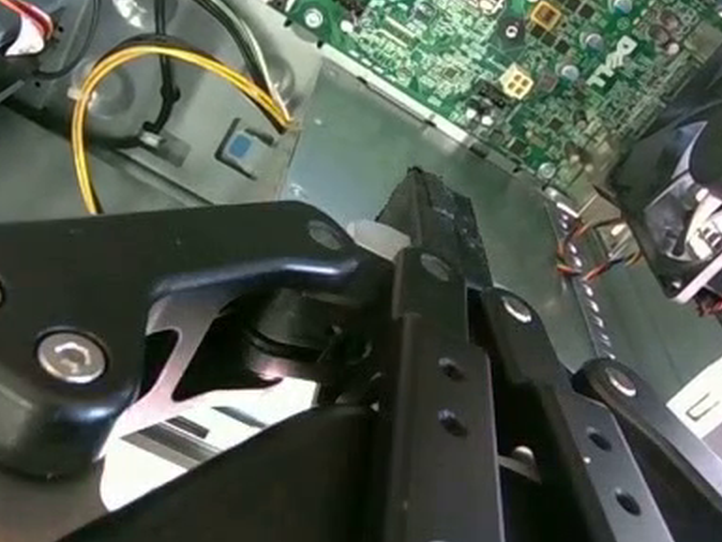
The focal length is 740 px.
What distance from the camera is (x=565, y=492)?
0.085 metres

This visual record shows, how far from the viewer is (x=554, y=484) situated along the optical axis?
0.088m

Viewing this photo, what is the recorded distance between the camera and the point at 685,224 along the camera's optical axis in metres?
0.256

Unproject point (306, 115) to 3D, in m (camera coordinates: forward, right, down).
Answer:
(0.283, -0.021, -0.059)

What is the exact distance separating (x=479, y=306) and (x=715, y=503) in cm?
4.5

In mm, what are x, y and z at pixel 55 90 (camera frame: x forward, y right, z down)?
(356, -146, -86)

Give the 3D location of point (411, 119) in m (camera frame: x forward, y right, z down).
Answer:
(0.354, 0.024, -0.072)

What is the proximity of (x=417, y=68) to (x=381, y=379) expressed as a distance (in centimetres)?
26.7

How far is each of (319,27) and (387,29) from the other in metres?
0.030

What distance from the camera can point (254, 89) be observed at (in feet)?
1.070

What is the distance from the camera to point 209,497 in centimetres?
7.0

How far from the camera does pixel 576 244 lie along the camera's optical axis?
13.18 inches

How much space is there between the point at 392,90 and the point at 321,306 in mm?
250

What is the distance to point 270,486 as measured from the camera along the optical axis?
75 mm

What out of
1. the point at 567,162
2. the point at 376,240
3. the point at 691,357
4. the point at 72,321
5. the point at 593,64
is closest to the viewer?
the point at 72,321

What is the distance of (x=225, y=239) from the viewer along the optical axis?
103 mm

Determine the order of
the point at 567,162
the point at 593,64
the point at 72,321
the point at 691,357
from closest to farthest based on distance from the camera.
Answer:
the point at 72,321
the point at 691,357
the point at 593,64
the point at 567,162

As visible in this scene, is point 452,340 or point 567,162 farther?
point 567,162

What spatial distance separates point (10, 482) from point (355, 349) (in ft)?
0.174

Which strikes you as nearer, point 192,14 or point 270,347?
point 270,347

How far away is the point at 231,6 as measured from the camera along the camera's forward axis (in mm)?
332

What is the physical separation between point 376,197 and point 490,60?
0.369ft
